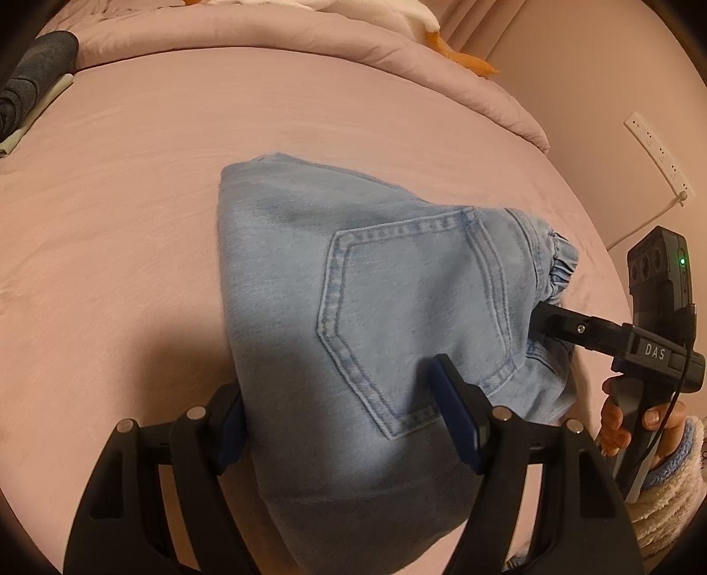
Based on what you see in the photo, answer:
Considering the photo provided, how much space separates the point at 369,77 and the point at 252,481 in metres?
0.49

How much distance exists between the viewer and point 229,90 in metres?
0.20

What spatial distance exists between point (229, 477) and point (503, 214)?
19.0cm

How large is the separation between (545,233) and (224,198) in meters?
0.19

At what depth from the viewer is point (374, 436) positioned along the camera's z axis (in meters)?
0.09

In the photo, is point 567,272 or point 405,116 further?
point 405,116

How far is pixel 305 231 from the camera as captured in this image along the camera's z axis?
0.12 meters

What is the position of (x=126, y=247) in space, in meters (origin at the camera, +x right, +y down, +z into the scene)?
(-0.120, -0.022, 0.104)

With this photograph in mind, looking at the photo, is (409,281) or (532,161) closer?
(409,281)

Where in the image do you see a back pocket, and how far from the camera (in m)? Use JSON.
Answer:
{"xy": [411, 319], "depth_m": 0.116}

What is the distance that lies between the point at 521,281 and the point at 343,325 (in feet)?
0.33

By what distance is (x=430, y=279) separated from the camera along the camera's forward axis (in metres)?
0.12

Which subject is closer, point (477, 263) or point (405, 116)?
point (477, 263)

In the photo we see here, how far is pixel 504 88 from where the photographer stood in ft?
3.22

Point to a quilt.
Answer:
(309,40)

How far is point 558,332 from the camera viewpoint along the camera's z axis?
12.7 cm

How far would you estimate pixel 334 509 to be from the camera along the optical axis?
7.6cm

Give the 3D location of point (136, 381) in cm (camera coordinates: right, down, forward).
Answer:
(-9.3, 3.9, 8.2)

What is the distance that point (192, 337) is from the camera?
0.335 feet

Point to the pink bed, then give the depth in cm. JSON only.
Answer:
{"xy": [132, 221], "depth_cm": 11.0}
